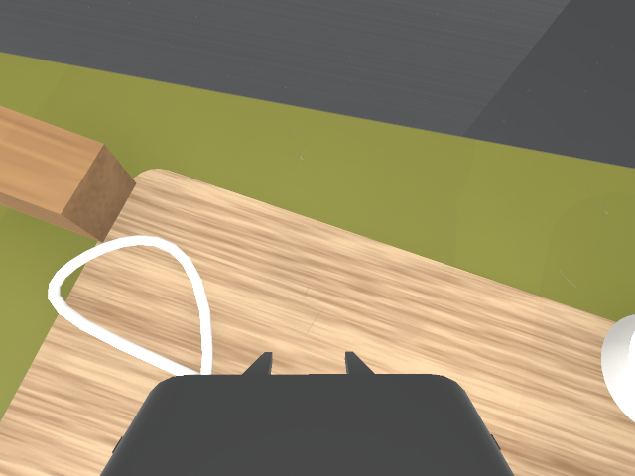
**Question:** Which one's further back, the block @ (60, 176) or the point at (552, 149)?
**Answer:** The more distant is the point at (552, 149).

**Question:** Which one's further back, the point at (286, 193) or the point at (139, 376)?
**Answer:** The more distant is the point at (286, 193).

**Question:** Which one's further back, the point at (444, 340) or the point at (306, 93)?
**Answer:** The more distant is the point at (306, 93).

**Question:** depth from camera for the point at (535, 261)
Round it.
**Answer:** Close to 0.19 m.

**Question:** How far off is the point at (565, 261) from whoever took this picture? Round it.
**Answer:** Its depth is about 0.19 m.

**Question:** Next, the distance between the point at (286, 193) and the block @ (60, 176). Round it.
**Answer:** Close to 0.09 m.

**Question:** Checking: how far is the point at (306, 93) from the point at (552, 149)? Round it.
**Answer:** About 0.67 m.

